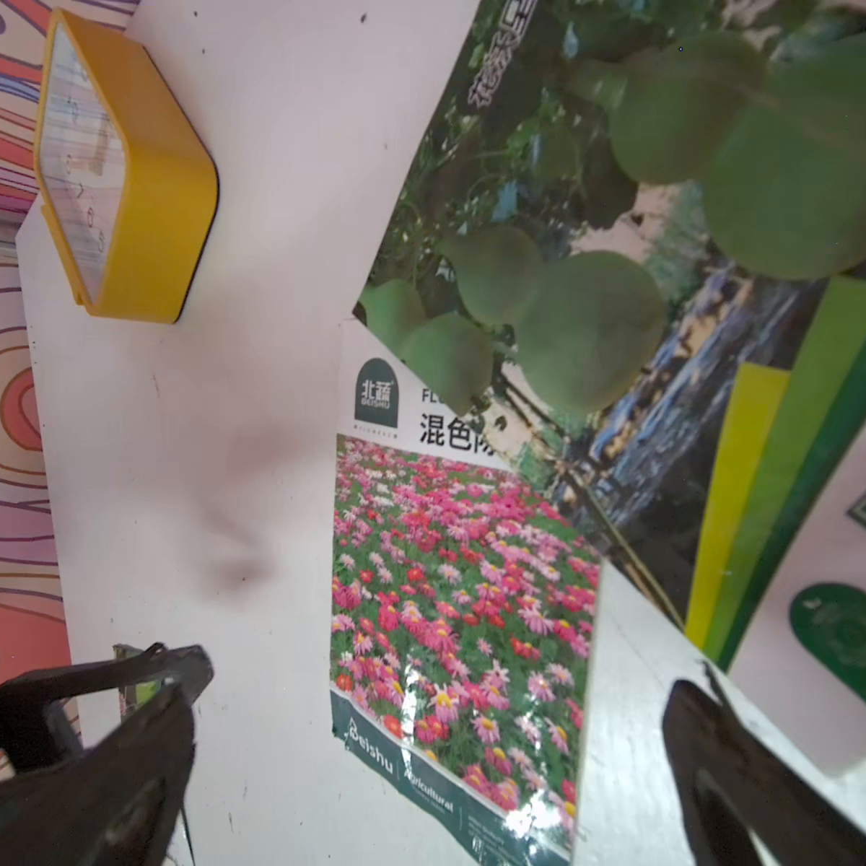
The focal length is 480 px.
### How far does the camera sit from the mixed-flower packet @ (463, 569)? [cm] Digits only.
17.2

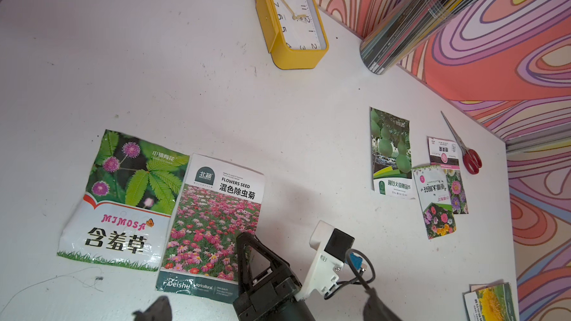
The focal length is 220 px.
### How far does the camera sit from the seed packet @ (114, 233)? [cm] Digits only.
25.3

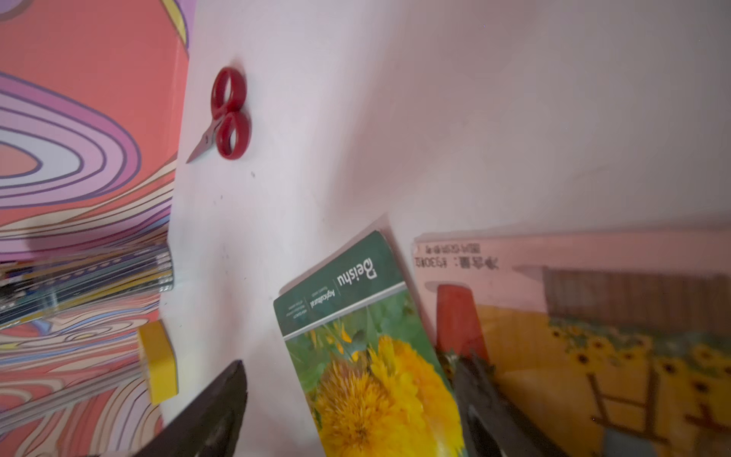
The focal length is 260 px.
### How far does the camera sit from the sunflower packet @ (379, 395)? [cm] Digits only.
12.8

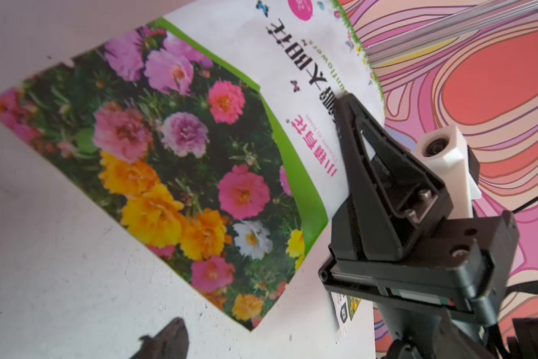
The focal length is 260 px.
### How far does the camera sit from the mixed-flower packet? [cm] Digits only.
8.9

